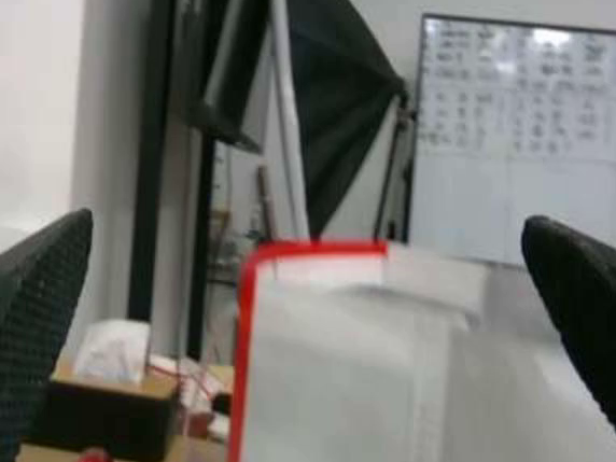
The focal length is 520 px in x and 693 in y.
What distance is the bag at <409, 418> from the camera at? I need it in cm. 22.7 centimeters or so.
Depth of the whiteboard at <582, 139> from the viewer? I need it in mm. 2532 millimeters from the camera.
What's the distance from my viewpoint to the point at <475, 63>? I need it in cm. It's roughly 251.6 centimeters from the lens.
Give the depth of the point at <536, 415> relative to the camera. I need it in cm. The point at <536, 415> sits about 20.4 centimeters away.
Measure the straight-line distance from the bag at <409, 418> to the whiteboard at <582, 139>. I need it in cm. The distance is about 263.9 centimeters.
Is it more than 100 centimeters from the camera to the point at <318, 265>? No
